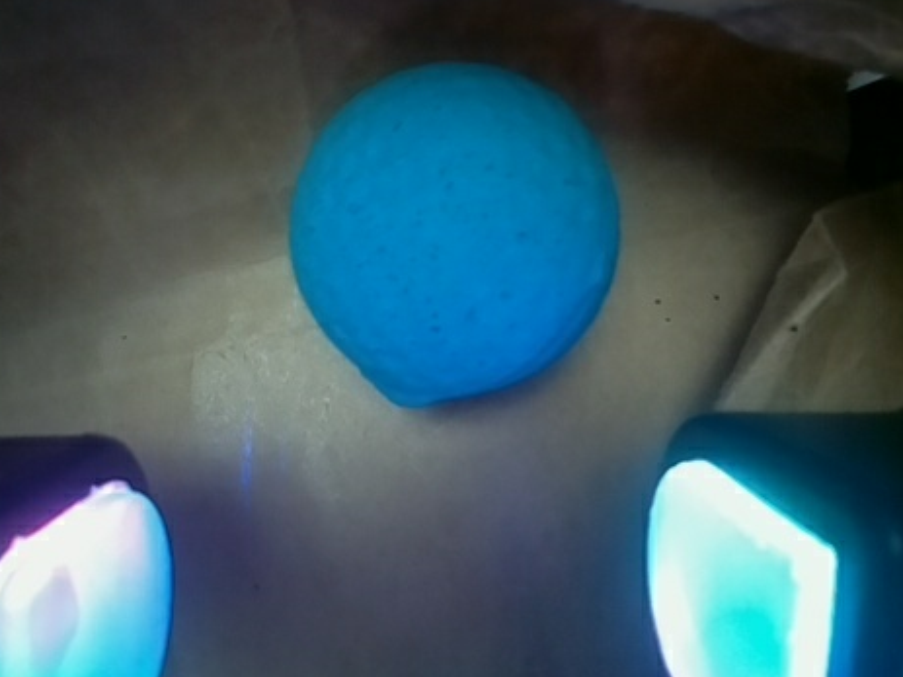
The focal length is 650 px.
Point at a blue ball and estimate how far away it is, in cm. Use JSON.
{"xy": [457, 209], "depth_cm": 6.6}
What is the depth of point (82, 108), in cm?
8.3
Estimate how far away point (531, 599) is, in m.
0.088
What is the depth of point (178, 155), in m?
0.091
